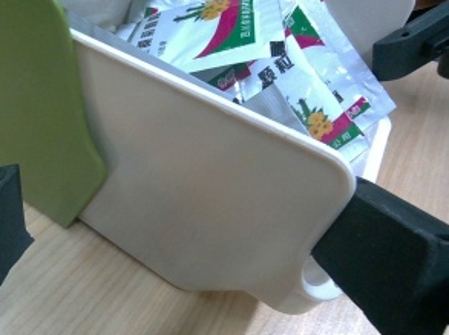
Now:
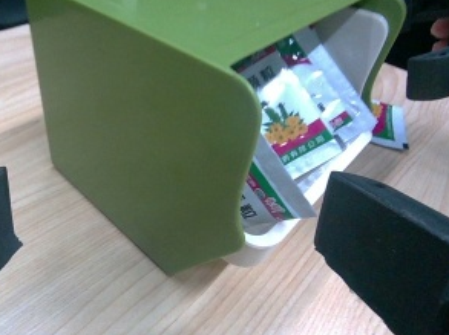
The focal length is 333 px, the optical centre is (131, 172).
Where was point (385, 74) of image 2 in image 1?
hidden
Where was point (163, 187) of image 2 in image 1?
[6, 128]
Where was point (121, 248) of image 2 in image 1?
hidden
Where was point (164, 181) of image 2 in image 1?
[4, 121]
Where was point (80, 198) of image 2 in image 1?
out of view
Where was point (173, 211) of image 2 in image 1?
[23, 153]
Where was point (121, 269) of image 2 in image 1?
hidden
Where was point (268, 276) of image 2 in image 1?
hidden
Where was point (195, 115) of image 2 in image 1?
out of view
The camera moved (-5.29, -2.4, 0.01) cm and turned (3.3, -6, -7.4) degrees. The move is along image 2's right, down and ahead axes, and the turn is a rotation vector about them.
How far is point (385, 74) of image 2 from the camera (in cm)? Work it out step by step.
Same point in image 1: hidden, so can't triangulate
Depth ≈ 37.9 cm
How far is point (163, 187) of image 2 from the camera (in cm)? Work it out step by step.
Same point in image 1: (6, 128)
Lens distortion: small
Without the rotation = (6, 128) rotated by (-3.3, 6, 7.4) degrees = (50, 136)
Parallax in x = 50 - 163 = -113 px
Pixels from centre = 50 - 131 = -81 px
Depth = (focal length × move right - pixels from centre × move ahead) / parallax = (333 × (-5.29) - (-81) × 0.01) / (-113) = (-1761.57 - (-0.81)) / (-113) = -1760.76 / (-113) = 15.6 cm
